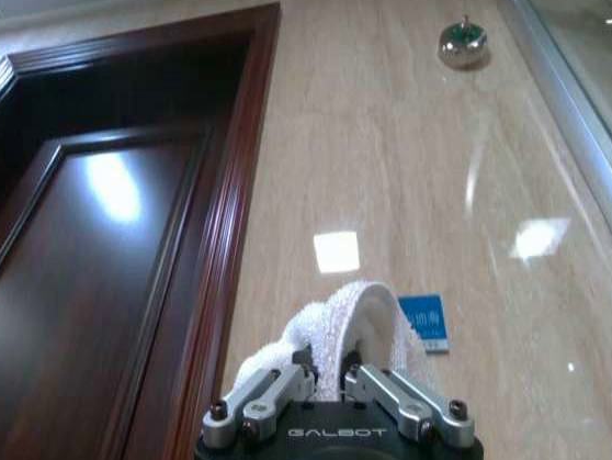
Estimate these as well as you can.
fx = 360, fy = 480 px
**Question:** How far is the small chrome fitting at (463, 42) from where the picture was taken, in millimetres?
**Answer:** 693 mm

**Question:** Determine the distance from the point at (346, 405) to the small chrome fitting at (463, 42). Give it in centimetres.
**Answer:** 69.8 cm

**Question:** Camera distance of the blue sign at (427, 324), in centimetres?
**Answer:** 43.9 cm

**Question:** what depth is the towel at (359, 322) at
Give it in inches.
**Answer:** 7.5 in

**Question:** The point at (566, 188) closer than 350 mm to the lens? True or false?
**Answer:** False

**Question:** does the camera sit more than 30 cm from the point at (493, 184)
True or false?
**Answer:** True

